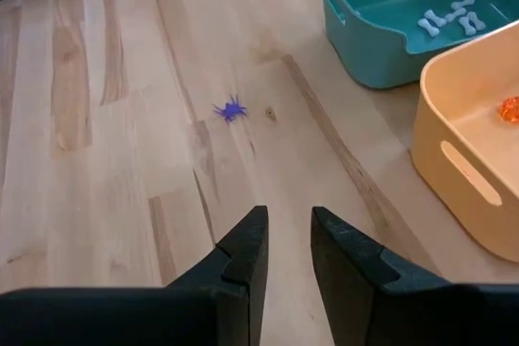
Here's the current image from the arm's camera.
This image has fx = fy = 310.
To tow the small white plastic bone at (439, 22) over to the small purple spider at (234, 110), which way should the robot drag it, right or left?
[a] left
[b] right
a
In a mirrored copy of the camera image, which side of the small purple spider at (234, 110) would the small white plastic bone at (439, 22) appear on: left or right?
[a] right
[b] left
b
